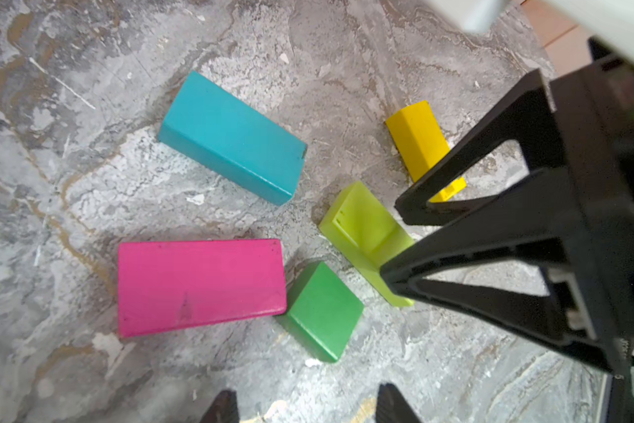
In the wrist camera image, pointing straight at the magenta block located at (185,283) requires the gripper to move up.
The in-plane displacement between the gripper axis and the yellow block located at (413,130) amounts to 0.06 metres to the right and 0.04 metres up.
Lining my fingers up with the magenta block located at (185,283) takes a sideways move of 0.04 metres to the left.
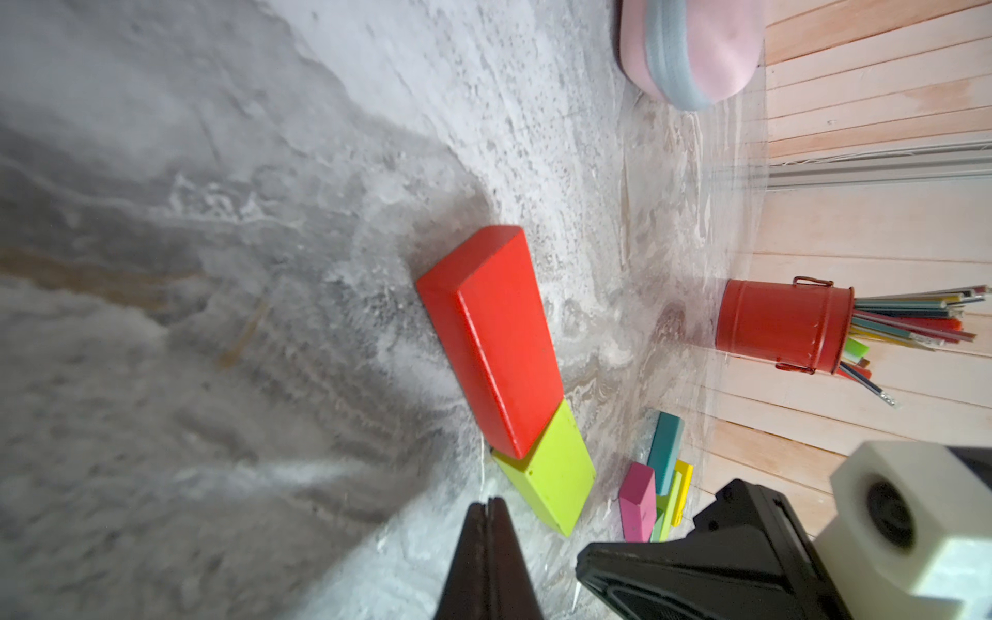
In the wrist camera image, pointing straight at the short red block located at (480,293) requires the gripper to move up.
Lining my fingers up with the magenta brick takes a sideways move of 0.10 metres to the right.
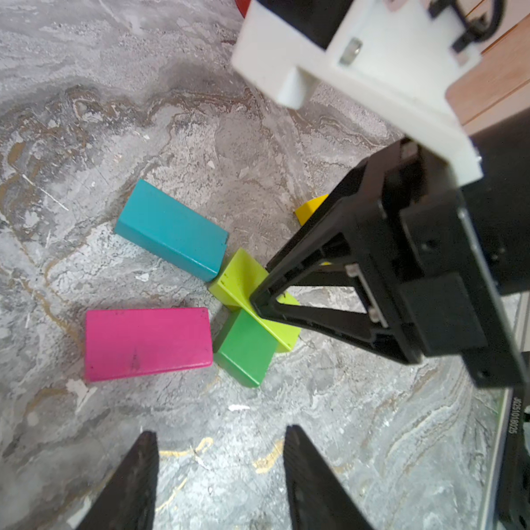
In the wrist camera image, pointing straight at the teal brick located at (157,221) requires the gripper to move up.
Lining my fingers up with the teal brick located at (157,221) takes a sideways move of 0.03 metres to the left.
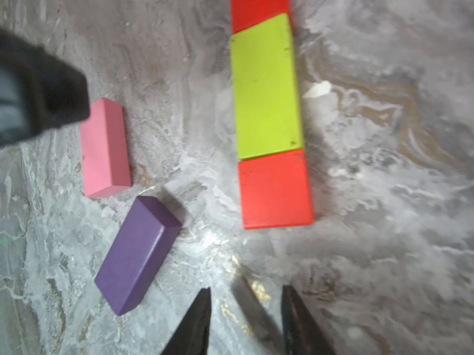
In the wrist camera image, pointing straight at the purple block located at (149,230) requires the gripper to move up.
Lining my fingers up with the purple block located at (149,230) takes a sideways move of 0.06 metres to the left.
